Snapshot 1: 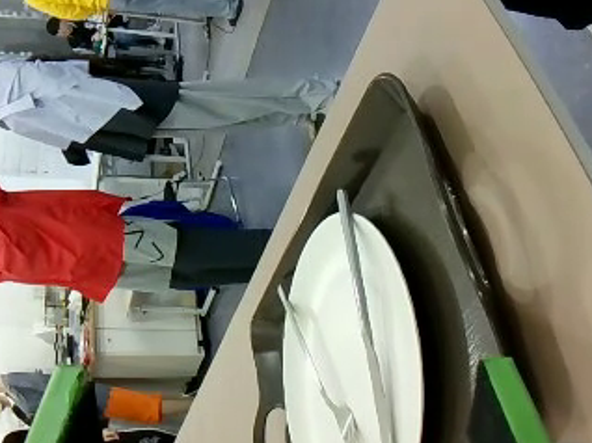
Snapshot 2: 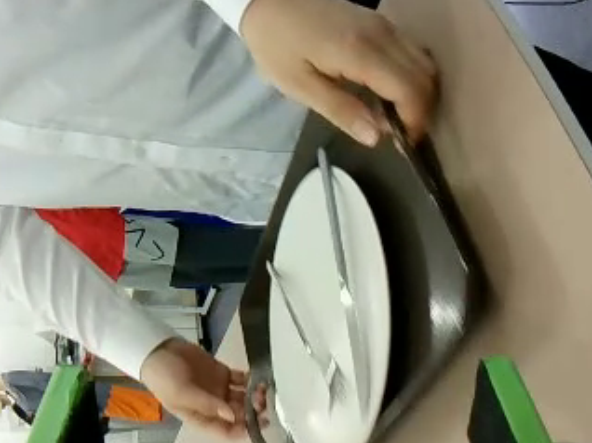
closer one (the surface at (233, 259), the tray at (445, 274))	the tray at (445, 274)
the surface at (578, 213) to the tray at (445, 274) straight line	0.10 m
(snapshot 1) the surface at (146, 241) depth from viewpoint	2.57 m
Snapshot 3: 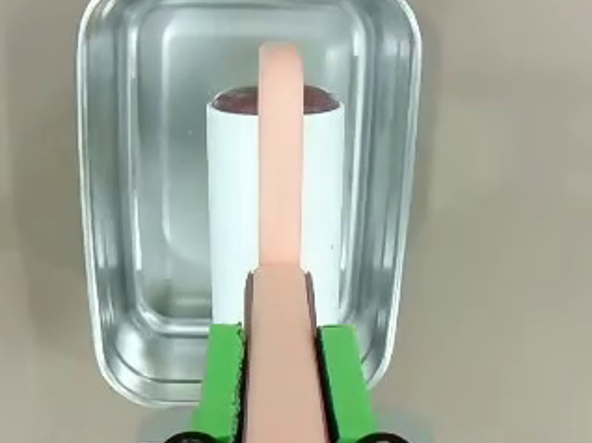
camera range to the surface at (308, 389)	0.13 m
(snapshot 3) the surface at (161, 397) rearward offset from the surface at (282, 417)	0.17 m
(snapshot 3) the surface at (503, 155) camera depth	0.32 m
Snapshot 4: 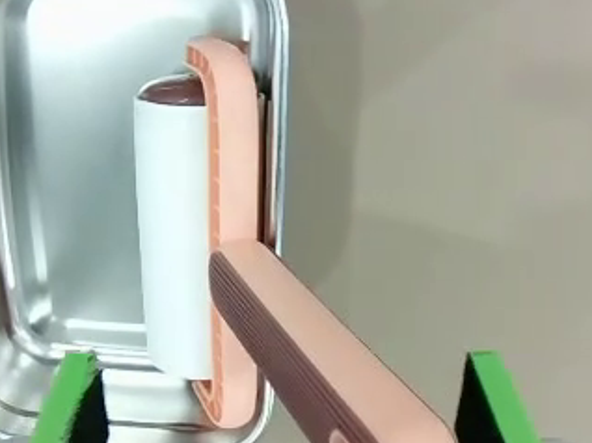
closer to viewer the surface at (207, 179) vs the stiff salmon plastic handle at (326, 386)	the stiff salmon plastic handle at (326, 386)
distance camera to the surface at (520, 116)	0.25 m
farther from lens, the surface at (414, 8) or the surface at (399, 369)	the surface at (399, 369)
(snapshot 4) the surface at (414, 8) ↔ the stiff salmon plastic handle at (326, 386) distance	0.15 m
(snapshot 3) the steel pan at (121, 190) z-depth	0.30 m
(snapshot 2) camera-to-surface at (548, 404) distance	0.33 m
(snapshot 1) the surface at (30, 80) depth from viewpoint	2.51 m
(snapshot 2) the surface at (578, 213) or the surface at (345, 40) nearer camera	the surface at (578, 213)
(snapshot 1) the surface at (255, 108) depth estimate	2.64 m
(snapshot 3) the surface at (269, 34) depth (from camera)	0.29 m
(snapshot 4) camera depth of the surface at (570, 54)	0.24 m
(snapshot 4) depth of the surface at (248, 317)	0.18 m
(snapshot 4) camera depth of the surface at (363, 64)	0.25 m
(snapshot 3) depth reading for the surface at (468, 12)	0.30 m
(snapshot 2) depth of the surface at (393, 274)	0.46 m
